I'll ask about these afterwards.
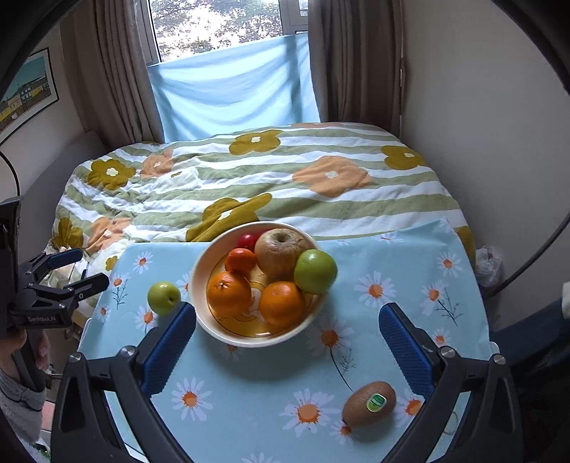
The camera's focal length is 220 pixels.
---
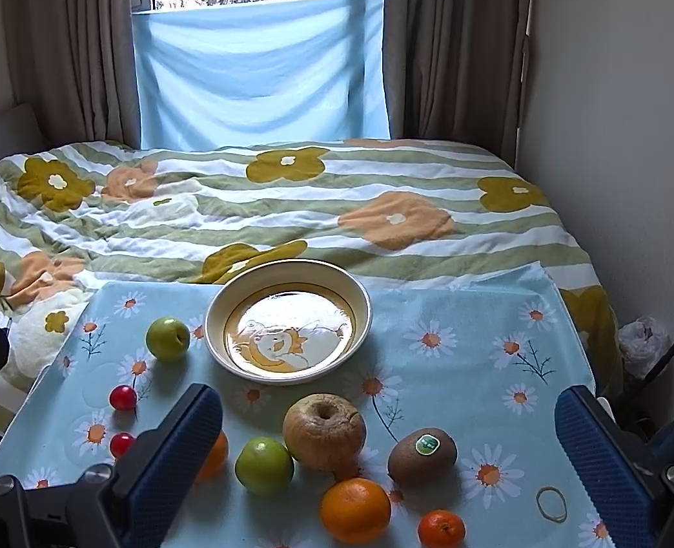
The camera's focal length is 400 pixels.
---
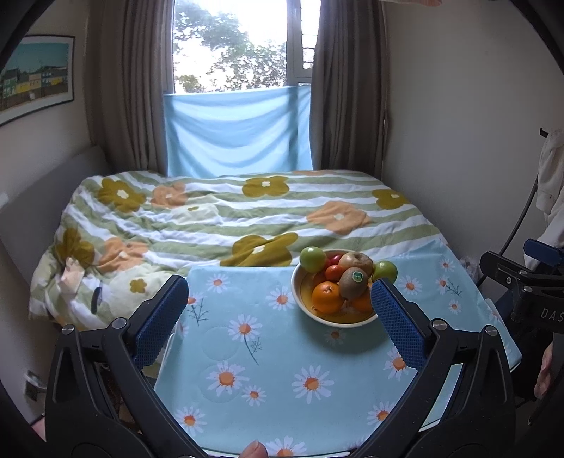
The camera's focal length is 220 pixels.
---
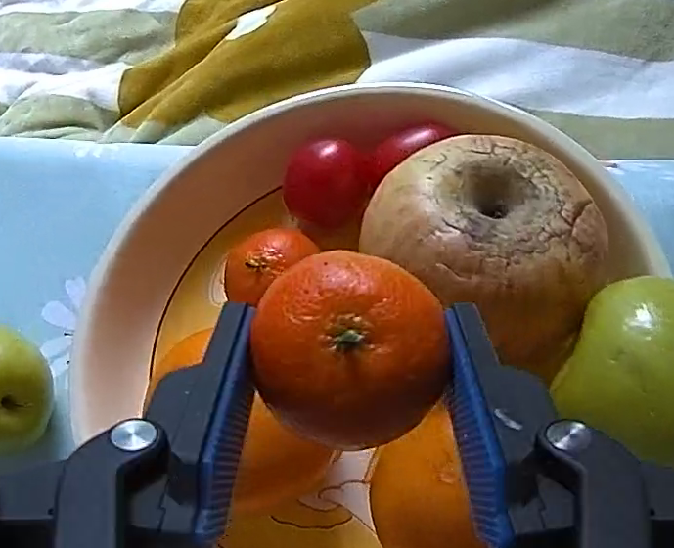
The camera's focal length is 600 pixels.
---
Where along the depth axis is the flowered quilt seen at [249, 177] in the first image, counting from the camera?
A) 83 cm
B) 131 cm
A
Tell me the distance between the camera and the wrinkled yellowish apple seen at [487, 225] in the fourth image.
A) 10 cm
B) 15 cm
B
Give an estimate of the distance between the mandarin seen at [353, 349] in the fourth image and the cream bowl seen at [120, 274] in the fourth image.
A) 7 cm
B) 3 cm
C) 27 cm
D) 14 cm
D
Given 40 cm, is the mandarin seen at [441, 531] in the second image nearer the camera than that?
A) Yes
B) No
A
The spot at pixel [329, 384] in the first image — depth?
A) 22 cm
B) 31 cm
A
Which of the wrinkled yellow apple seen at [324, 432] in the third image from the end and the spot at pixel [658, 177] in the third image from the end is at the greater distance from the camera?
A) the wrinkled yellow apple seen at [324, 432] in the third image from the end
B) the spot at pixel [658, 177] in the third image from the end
B
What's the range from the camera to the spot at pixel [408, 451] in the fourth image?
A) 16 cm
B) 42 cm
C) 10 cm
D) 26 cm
A
